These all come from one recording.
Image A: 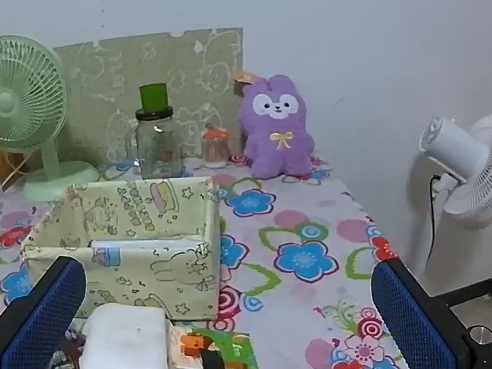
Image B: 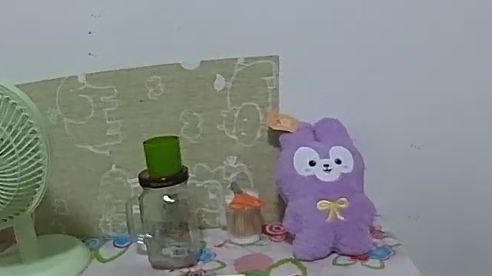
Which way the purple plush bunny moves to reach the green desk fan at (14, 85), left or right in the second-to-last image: left.
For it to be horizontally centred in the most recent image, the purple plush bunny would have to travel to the left.
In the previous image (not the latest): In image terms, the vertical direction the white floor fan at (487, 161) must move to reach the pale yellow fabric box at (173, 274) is down.
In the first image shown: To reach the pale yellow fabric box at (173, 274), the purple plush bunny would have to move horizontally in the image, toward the left.
